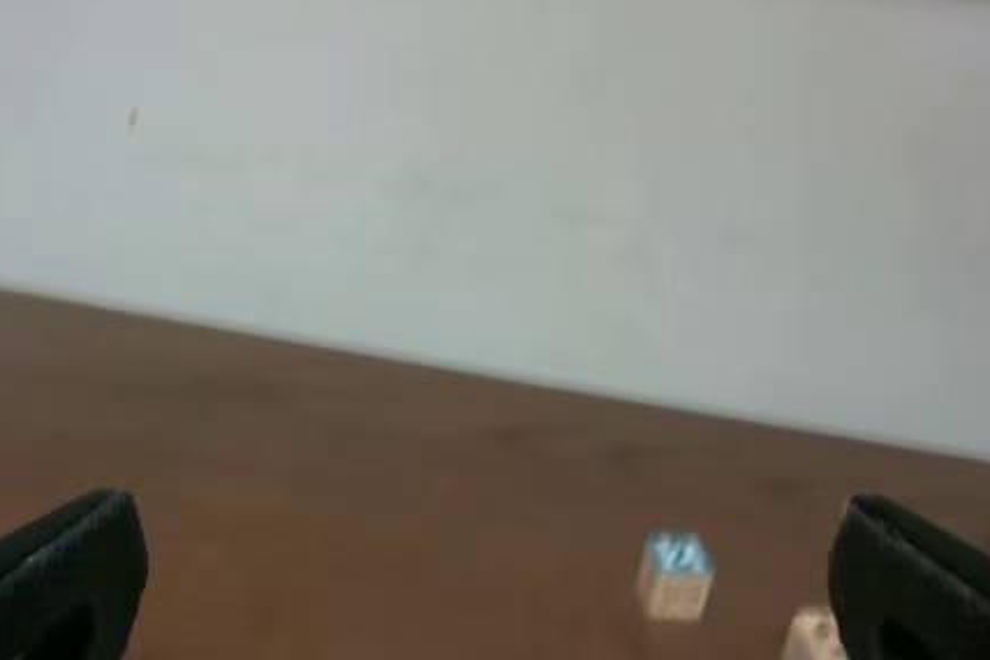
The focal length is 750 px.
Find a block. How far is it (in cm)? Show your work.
Position in the image: (674, 584)
Endpoints: (639, 576), (713, 576)
Span in the image = 713 − 639 = 74 px
Physical span ≈ 4.0 cm
Distance from the camera = focal length × physical span / span in the image = 750 × 4.0 / 74 = 40.5 cm
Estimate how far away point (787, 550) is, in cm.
47.5
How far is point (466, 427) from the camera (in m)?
0.570
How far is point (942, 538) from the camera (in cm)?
7.9
